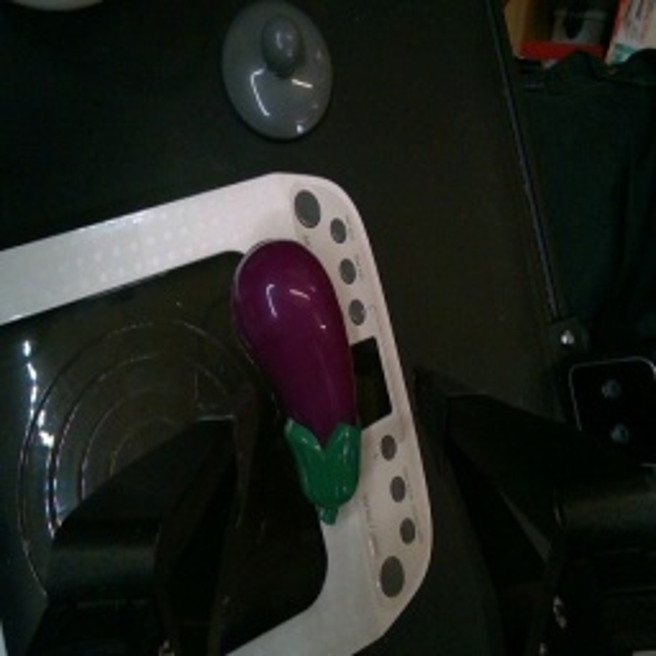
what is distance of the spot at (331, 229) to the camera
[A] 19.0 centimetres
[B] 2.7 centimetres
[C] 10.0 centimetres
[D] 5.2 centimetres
A
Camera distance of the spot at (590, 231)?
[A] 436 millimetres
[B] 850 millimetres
A
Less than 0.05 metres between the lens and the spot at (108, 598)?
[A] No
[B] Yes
A
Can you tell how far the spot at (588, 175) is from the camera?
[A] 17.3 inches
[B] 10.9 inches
A
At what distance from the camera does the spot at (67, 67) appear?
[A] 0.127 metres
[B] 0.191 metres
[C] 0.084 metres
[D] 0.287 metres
B
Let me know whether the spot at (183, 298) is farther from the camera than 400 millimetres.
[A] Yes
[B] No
B
